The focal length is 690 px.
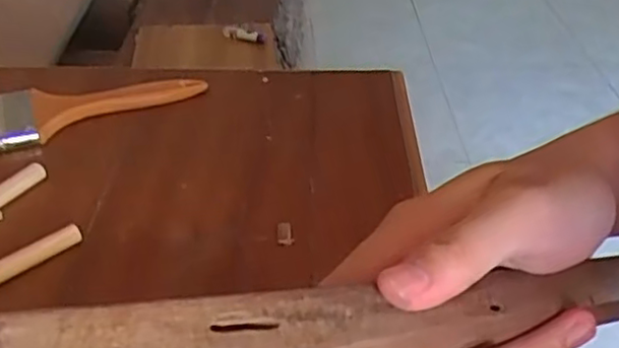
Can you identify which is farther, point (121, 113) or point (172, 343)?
point (121, 113)

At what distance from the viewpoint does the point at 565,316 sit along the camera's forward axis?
26.3 cm

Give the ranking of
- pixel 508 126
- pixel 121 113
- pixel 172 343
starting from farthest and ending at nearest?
pixel 508 126, pixel 121 113, pixel 172 343

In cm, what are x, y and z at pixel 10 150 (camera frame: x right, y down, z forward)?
(-20.8, -1.6, 48.2)

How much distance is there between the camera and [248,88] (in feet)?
1.79

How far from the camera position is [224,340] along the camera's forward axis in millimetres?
182

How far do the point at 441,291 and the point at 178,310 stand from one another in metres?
0.09

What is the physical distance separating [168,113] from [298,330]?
0.36 m

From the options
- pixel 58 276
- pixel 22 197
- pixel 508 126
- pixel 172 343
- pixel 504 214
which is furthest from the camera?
pixel 508 126

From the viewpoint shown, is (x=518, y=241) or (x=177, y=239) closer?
(x=518, y=241)

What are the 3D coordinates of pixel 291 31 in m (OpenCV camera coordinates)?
(-0.032, -0.254, 1.222)

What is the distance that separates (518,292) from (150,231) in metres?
0.23

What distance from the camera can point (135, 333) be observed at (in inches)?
6.75

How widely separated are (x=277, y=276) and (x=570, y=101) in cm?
165.0

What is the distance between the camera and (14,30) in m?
1.31

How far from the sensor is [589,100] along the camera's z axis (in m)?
1.85

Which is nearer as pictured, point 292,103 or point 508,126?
point 292,103

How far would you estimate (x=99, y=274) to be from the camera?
0.39 metres

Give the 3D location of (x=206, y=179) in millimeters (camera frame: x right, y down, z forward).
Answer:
(-66, 3, 445)

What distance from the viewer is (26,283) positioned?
1.234ft

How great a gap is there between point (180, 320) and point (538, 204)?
130 mm

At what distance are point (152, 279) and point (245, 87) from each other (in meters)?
0.21

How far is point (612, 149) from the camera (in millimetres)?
280
